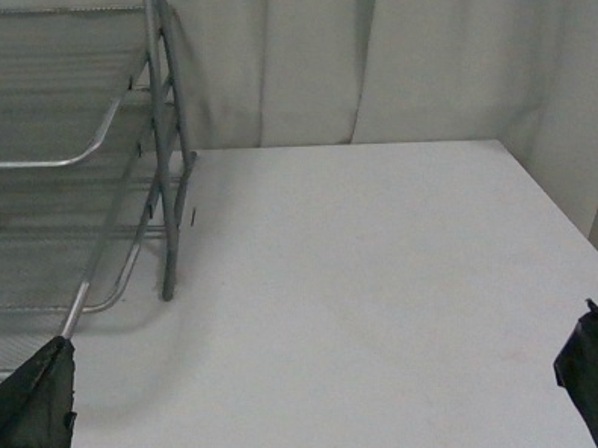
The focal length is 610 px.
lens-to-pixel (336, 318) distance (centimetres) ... 50.2
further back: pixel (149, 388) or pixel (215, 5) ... pixel (215, 5)
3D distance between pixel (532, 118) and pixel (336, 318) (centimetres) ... 41.4
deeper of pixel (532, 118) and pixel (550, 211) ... pixel (532, 118)
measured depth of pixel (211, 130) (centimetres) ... 73.8
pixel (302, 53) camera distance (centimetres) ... 68.7
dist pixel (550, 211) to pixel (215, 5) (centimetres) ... 41.7
